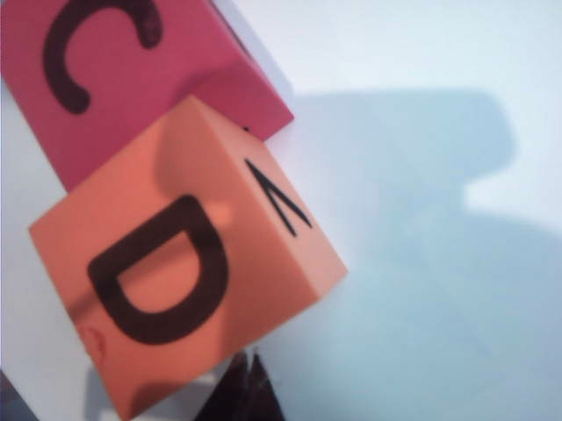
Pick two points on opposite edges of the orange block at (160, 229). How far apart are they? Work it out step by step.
True size ≈ 4.9 cm
Endpoints: (113, 156), (237, 349)
Apparent size = √((237 - 113)² + (349 - 156)²) = 229 px
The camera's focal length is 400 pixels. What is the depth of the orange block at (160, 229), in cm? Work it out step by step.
Distance = focal length × true size / apparent size = 400 × 4.9 / 229 = 8.6 cm
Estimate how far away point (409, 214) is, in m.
0.12
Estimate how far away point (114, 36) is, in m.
0.09
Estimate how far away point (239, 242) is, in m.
0.08
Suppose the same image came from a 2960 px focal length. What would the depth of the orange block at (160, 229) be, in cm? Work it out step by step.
Distance = focal length × true size / apparent size = 2960 × 4.9 / 229 = 63.3 cm
